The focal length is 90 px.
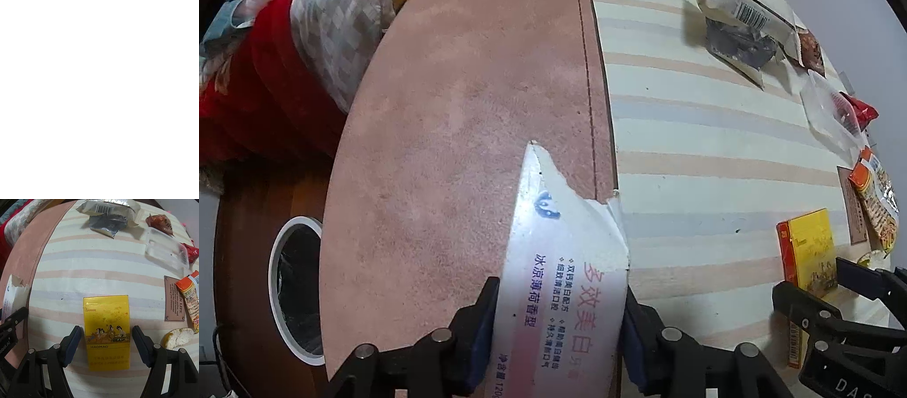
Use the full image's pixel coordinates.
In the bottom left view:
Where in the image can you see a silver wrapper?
[109,215]

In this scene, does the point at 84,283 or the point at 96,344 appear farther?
the point at 84,283

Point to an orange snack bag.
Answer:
(195,298)

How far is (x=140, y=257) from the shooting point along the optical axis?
136 millimetres

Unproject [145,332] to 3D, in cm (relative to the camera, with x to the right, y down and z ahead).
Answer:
(6.5, 4.9, 11.8)

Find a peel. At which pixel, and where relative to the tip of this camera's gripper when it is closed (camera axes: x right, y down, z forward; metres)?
(177, 337), offset (0.113, 0.018, -0.024)

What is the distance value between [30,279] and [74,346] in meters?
0.149

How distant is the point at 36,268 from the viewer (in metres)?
0.148

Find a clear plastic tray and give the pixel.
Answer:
(165, 249)

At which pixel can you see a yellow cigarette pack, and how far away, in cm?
[107,330], 11.5 cm

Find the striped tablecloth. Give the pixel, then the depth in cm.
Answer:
(92, 268), 13.9 cm

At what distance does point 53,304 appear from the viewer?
13.4cm

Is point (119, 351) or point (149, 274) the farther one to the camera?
point (149, 274)

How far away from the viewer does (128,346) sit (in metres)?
0.108

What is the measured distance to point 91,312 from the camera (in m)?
0.122

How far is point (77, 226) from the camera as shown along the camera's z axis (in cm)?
15.7

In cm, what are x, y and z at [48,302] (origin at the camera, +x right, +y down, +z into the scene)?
(-8.1, 0.5, 13.5)

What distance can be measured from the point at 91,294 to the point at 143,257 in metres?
0.106

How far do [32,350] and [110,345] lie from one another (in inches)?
3.64

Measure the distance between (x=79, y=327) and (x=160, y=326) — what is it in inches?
4.62

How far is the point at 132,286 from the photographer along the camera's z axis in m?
0.130

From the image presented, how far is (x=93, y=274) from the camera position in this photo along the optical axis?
138 millimetres
